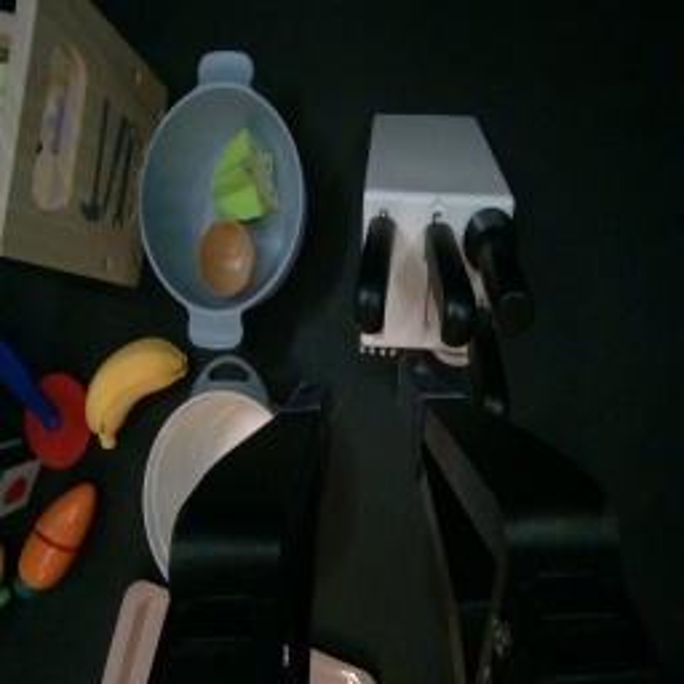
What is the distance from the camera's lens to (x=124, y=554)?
0.345 metres

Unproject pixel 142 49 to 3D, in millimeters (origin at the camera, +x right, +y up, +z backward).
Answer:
(-169, 188, -354)

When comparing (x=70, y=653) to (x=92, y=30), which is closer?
(x=92, y=30)

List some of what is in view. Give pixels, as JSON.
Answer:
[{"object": "knife block", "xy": [436, 236]}]

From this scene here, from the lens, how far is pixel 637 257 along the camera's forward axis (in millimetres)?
301

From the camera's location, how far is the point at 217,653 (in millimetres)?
65

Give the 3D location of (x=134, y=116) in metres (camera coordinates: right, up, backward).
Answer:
(-0.155, 0.128, -0.312)

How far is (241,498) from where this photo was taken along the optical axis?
0.077 meters

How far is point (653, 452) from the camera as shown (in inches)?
11.81

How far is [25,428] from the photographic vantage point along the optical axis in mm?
363

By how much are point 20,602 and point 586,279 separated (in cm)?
50.8

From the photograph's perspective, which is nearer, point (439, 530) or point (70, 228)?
point (439, 530)

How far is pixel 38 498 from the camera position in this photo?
365mm

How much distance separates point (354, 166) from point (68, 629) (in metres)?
0.376

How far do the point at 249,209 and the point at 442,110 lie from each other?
0.513ft

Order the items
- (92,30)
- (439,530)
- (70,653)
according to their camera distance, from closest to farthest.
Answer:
(439,530) → (92,30) → (70,653)

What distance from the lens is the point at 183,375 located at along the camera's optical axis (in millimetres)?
329

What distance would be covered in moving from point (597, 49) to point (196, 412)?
1.158 feet
